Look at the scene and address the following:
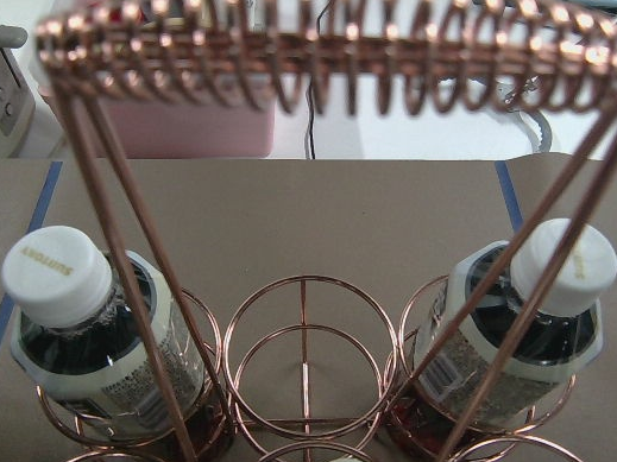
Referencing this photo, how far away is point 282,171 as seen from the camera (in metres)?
0.494

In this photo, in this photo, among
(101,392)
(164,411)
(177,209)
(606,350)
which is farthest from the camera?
(177,209)

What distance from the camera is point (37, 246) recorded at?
7.13 inches

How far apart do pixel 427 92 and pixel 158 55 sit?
38 mm

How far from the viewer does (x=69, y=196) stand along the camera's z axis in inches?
18.63

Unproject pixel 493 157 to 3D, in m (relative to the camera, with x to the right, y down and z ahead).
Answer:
(0.221, -0.088, 0.657)

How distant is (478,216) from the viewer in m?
0.467

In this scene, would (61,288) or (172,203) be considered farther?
(172,203)

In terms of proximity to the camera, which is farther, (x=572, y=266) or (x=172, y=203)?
(x=172, y=203)

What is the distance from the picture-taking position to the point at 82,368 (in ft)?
0.638

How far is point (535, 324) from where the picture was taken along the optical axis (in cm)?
20.0

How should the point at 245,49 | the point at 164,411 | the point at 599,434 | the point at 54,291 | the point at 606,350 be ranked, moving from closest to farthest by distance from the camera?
the point at 245,49
the point at 54,291
the point at 164,411
the point at 599,434
the point at 606,350

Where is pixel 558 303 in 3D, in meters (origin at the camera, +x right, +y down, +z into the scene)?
(0.084, 0.025, 0.186)

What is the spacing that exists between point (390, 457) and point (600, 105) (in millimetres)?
310

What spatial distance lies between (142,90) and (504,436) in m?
0.239

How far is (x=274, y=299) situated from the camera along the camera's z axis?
416 millimetres

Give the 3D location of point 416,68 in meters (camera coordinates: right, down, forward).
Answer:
(0.015, -0.023, 0.078)

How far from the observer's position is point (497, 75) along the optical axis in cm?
7.8

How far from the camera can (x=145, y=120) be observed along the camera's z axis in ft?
1.912

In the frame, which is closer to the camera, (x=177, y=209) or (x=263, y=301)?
(x=263, y=301)

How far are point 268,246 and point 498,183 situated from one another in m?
0.214

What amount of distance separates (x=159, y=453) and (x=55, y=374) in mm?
97
